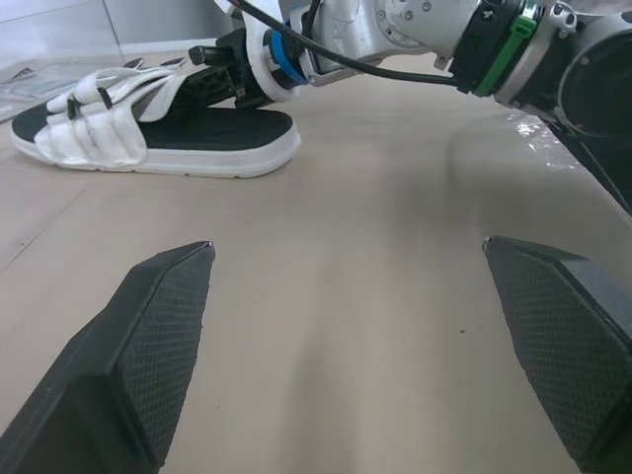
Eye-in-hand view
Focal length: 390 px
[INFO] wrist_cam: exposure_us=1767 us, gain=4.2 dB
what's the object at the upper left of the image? It's a white sandal with a black footbed.
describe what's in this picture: A robot arm reaches in from the upper right to the straps of a white and black sandal on a beige tabletop, with two dark gripper fingers in the foreground.
From where this photo was taken, how far away is the spot at pixel 351,28? It's about 26.3 cm away.
Distance from camera: which is greater, the spot at pixel 304,435 or the fastened sandal at 149,137? The more distant is the fastened sandal at 149,137.
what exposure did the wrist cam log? 1767 us
Tell me if the spot at pixel 232,197 is nearer to the camera than 60 cm. True or false? true
